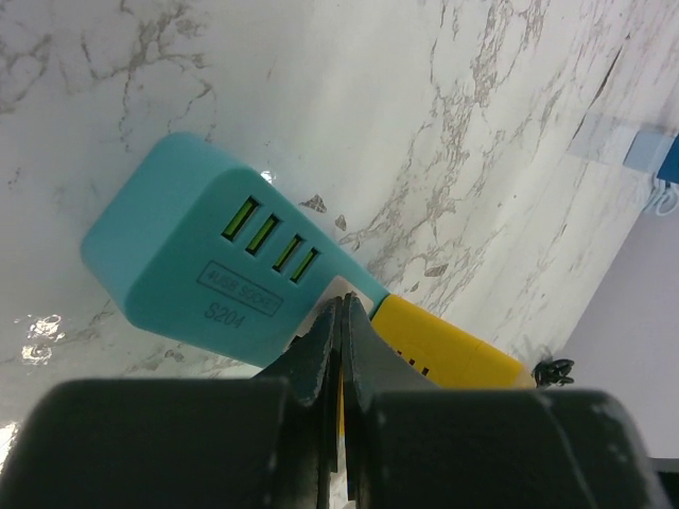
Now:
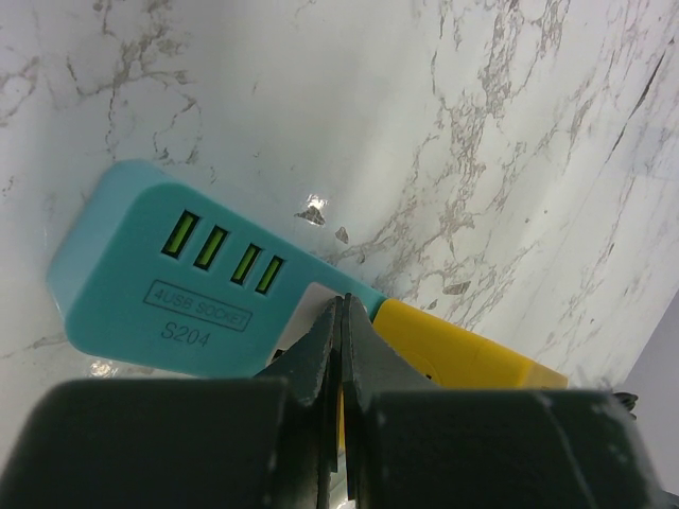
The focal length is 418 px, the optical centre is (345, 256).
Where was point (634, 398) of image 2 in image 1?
[571, 363]
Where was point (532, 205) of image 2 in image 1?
[504, 190]
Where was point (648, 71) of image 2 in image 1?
[607, 64]
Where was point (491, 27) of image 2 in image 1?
[485, 17]
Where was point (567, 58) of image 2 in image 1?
[544, 50]
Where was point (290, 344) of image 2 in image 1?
[304, 332]
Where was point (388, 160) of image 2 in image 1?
[387, 148]
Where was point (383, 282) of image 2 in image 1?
[374, 267]
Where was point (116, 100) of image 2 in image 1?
[131, 84]
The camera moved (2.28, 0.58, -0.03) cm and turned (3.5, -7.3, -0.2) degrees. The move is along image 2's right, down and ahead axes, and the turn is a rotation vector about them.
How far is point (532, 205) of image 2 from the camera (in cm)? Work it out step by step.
In image 1: (504, 190)
Lens distortion: small
Without the rotation = (504, 190) rotated by (-3.5, 7.3, 0.2) degrees = (567, 214)
Disparity in x = 567 - 532 = 35 px
Pixels from centre = 567 - 345 = 222 px
Depth = (focal length × move right - pixels from centre × move ahead) / disparity = (418 × 2.28 - 222 × (-0.03)) / 35 = (953.04 - (-6.66)) / 35 = 959.7 / 35 = 27.4 cm
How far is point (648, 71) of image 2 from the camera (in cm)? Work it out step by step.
In image 1: (607, 64)
Lens distortion: small
Without the rotation = (607, 64) rotated by (-3.5, 7.3, 0.2) degrees = (680, 79)
Disparity in x = 680 - 648 = 32 px
Pixels from centre = 680 - 345 = 335 px
Depth = (focal length × move right - pixels from centre × move ahead) / disparity = (418 × 2.28 - 335 × (-0.03)) / 32 = (953.04 - (-10.05)) / 32 = 963.09 / 32 = 30.1 cm
